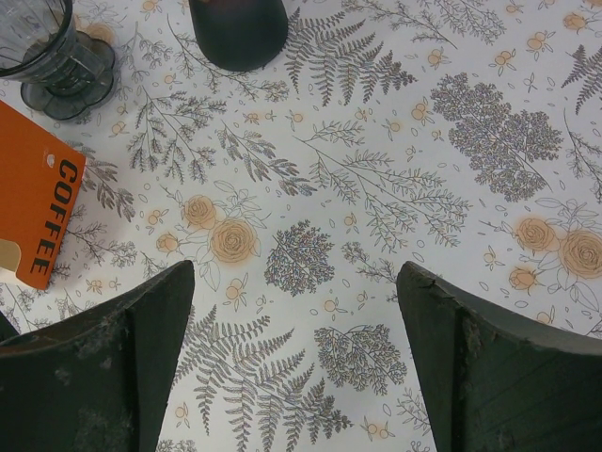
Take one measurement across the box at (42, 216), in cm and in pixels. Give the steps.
Real span ≈ 13.1 cm
Edge pixels: (42, 129), (42, 288)
Span in the image = 288 - 129 = 159 px
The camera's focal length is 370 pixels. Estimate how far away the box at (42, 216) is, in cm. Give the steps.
Depth = focal length × real span / span in the image = 370 × 13.1 / 159 = 30.5 cm
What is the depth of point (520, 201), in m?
0.308
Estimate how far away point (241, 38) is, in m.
0.320
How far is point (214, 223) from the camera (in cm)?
32.1
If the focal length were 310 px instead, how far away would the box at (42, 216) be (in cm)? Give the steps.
Depth = focal length × real span / span in the image = 310 × 13.1 / 159 = 25.5 cm
